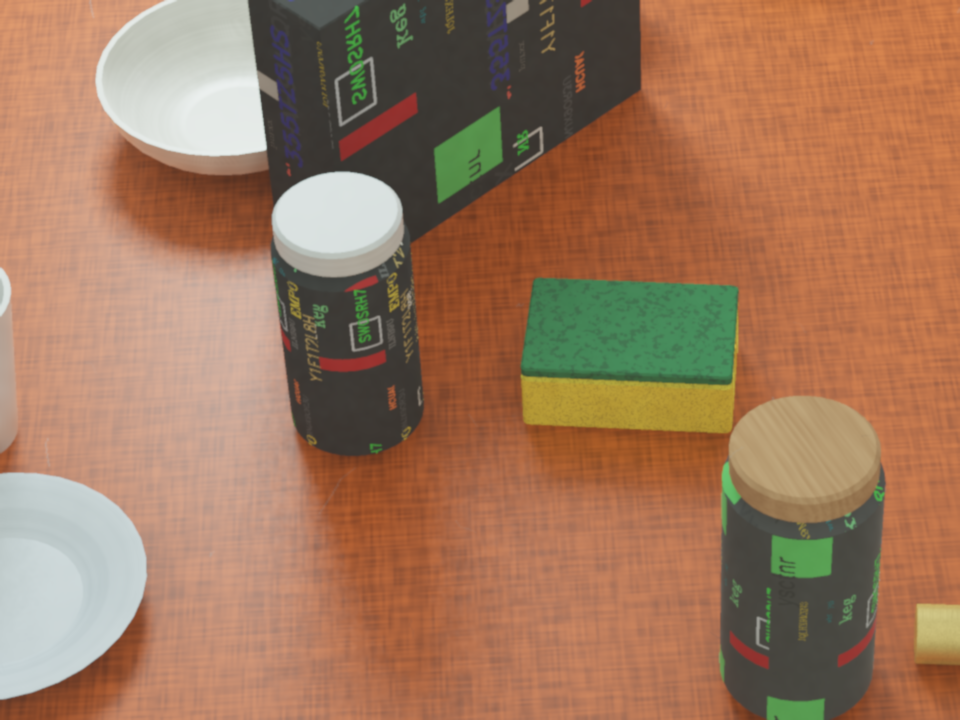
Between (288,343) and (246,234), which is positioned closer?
(288,343)

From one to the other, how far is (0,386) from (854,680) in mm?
433

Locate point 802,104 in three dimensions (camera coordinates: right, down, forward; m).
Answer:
(0.176, -0.139, 1.624)

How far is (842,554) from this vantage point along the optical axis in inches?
48.68

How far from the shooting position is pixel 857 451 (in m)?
1.23

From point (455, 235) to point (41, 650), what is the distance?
0.34 metres

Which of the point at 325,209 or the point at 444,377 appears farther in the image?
the point at 444,377

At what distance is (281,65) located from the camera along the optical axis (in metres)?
1.47

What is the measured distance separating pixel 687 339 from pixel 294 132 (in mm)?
225

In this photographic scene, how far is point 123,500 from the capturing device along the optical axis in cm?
143.5

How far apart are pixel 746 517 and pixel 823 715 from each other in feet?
0.40

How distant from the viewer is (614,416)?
4.743ft

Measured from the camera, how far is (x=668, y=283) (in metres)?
1.47

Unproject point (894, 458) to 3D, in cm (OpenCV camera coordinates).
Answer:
(19.9, 4.7, 143.0)

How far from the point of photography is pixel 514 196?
5.187 feet

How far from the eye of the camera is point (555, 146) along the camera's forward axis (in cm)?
160.7

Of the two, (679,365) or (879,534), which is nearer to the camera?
(879,534)
